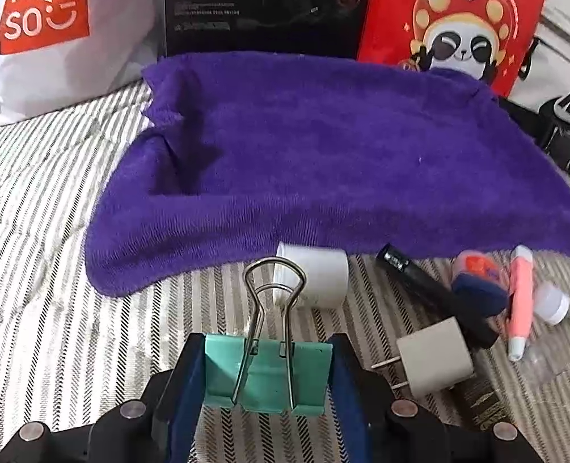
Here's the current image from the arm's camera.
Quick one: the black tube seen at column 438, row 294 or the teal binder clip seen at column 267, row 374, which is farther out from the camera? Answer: Probably the black tube.
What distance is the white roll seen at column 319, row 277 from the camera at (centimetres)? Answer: The white roll seen at column 319, row 277 sits about 15.2cm away.
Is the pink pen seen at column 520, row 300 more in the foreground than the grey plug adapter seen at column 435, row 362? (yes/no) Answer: no
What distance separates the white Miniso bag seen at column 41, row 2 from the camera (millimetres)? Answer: Its depth is about 177mm.
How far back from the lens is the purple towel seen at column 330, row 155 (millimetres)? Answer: I'd estimate 248mm.
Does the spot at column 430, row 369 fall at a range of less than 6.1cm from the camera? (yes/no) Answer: no
